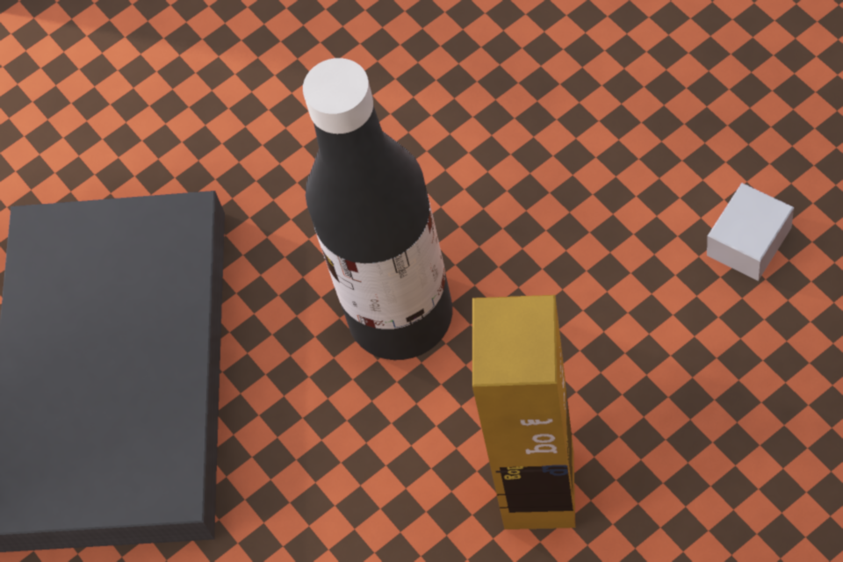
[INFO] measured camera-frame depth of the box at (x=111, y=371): 1030 mm
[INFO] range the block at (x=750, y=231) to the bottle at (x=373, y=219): 233 mm
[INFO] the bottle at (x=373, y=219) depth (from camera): 913 mm
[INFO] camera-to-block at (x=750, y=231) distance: 1028 mm
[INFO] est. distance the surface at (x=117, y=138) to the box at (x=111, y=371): 172 mm
